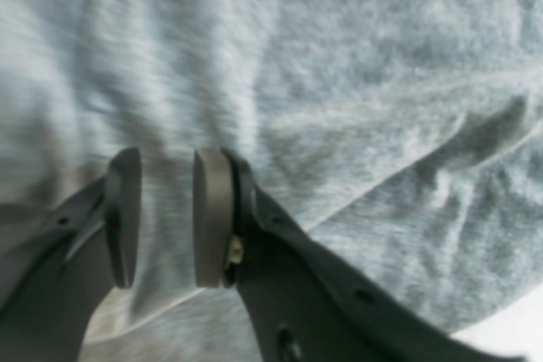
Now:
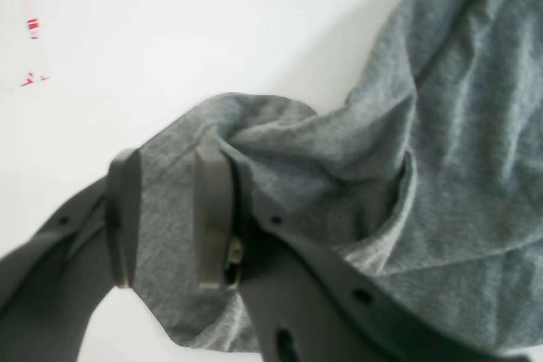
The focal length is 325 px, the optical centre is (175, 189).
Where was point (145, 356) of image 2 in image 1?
out of view
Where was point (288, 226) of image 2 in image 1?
on the gripper
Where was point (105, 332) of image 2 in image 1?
out of view
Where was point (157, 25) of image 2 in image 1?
out of view
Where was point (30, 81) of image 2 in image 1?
out of view
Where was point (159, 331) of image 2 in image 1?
out of view
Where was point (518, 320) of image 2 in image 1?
hidden
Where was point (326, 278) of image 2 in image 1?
on the gripper
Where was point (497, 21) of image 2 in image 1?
out of view
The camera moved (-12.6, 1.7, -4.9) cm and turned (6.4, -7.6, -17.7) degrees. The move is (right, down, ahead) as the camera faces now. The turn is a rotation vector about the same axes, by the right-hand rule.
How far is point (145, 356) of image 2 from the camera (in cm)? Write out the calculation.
In image 1: out of view, so can't triangulate
Depth ≈ 23.6 cm
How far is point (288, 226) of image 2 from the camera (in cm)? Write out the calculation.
In image 1: it moves with the camera, so can't triangulate
Depth ≈ 8.2 cm
